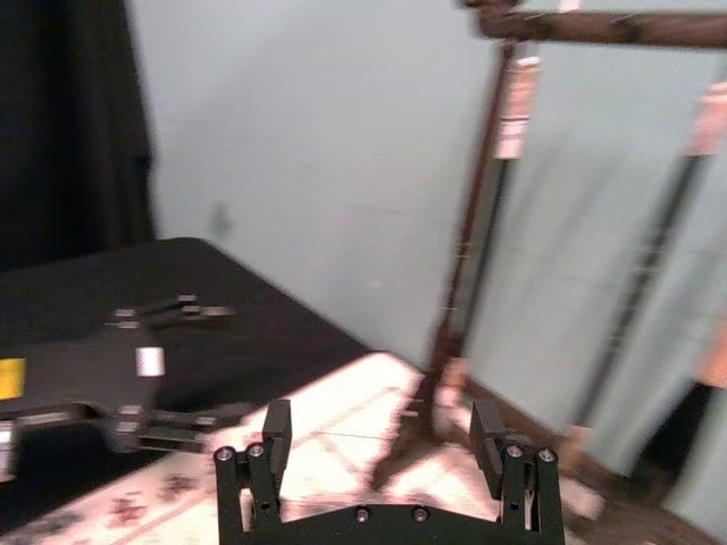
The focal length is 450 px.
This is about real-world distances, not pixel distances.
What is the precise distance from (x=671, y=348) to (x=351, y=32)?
414 millimetres

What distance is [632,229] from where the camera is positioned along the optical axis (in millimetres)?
321

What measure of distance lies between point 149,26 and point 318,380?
75.8cm

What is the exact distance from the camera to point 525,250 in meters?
0.389

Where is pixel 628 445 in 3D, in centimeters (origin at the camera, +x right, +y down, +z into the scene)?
(21.9, 14.2, 36.3)

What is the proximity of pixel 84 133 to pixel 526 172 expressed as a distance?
728 mm

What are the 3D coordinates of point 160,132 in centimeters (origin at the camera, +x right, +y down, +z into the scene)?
(-40.8, -28.6, 90.5)

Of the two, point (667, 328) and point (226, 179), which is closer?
point (667, 328)

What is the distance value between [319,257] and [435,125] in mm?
259

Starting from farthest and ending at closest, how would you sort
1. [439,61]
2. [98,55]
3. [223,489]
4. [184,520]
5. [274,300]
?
[98,55]
[274,300]
[439,61]
[184,520]
[223,489]

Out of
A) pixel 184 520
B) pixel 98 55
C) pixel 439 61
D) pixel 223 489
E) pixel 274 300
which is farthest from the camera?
pixel 98 55

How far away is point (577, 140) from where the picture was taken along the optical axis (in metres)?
0.332

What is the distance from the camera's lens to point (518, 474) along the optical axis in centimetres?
13.0

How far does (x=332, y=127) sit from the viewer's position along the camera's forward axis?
52.7cm

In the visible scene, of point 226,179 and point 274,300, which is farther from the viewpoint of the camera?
point 226,179

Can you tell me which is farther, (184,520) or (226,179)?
(226,179)

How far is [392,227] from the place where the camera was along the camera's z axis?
49.9cm

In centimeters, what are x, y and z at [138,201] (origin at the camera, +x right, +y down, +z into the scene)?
(-42.1, -13.4, 84.0)

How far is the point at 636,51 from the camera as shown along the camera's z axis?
29.1 cm

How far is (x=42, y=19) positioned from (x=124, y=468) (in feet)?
2.261

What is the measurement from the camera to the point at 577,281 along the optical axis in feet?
1.183

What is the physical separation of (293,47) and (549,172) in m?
0.354

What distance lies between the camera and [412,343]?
1.709 ft
